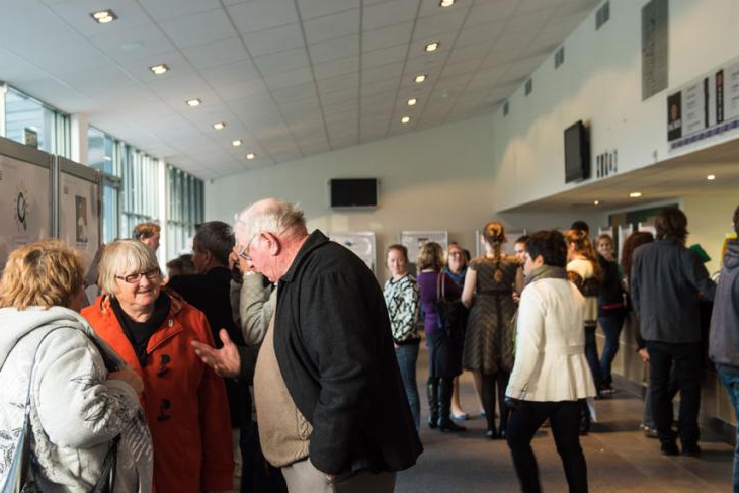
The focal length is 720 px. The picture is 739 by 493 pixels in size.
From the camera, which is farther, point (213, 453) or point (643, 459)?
point (643, 459)

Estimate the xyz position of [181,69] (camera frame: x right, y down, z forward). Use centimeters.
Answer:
(-198, -186, 754)

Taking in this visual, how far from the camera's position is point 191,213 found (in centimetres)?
1621

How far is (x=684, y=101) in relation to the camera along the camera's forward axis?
6.71 m

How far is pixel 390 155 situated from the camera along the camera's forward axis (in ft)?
54.6

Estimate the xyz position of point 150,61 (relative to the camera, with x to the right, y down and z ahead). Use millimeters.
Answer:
(-2153, -1817, 7022)

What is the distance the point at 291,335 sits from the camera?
2.01m

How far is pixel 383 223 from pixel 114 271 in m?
14.3

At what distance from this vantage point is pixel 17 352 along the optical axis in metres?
1.91

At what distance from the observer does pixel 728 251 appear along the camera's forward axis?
384 cm

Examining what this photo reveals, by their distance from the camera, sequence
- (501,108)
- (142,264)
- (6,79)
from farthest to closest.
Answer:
(501,108)
(6,79)
(142,264)

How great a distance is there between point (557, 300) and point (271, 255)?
1.97 metres

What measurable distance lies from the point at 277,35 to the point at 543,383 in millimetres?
4909

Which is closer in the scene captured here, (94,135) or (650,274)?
(650,274)

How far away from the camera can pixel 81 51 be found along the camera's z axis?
6321mm

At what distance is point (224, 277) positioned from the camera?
300cm

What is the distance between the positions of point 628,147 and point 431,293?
3.38m

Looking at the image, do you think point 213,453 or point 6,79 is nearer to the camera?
point 213,453

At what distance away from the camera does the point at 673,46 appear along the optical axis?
6.99 m

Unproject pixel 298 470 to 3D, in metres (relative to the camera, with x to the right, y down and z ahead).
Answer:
(-0.20, 0.64, 2.05)

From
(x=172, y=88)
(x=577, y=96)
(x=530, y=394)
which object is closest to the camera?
(x=530, y=394)

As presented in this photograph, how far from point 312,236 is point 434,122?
1438 cm

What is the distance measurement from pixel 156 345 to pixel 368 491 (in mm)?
864
